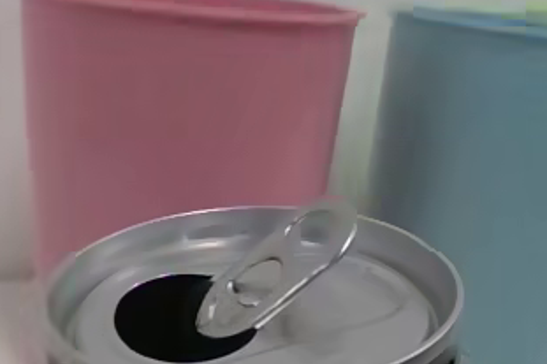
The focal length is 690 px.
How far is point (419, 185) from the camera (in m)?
0.405
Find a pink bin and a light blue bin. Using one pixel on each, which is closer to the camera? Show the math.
Pink bin: at (118, 104), depth: about 28.3 cm
Light blue bin: at (523, 159), depth: about 37.1 cm
Compare the depths: 28.3 < 37.1
Answer: pink bin
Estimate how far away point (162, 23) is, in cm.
26.6
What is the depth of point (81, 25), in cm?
27.4
